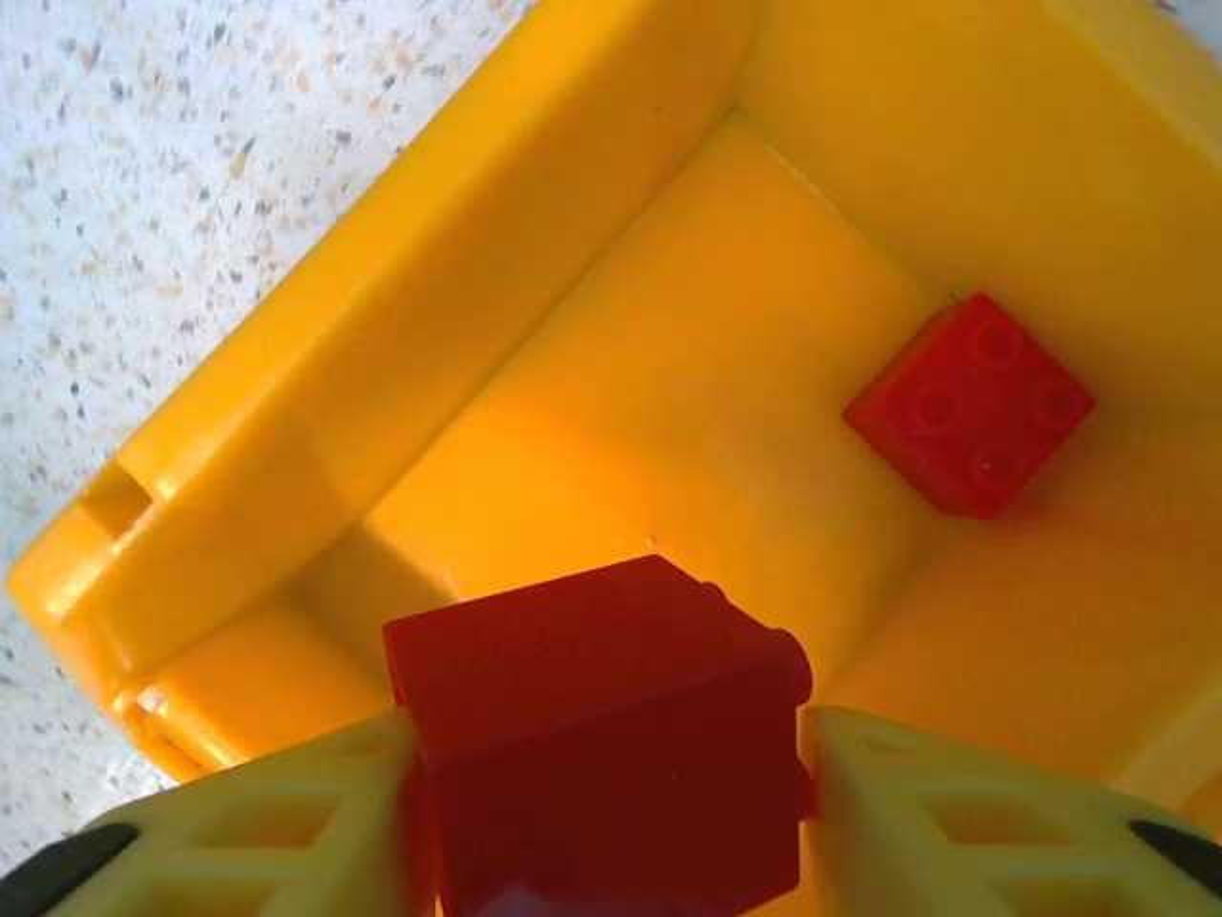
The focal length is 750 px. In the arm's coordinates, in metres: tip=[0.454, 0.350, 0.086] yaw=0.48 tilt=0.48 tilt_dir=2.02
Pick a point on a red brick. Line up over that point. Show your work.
Red brick: at (594, 747)
Where the gripper would land: (625, 743)
Offset right in the image: about -0.003 m
Offset up in the image: about 0.005 m
Image right, in the arm's axes = (cos(yaw), sin(yaw)) = (cos(0.48), sin(0.48)) = (0.887, 0.462)
Image up, in the arm's axes = (-sin(yaw), cos(yaw)) = (-0.462, 0.887)
Move = offset right * image right + offset up * image up = -0.003 * (0.887, 0.462) + 0.005 * (-0.462, 0.887) = (-0.005, 0.003) m
Target = tip + move = (0.454, 0.350) + (-0.005, 0.003) = (0.449, 0.353) m
Length of the move = sqrt((-0.005)^2 + 0.003^2) = 0.006 m
Lined up to begin with (within 0.02 m)? 0.006 < 0.02, so yes
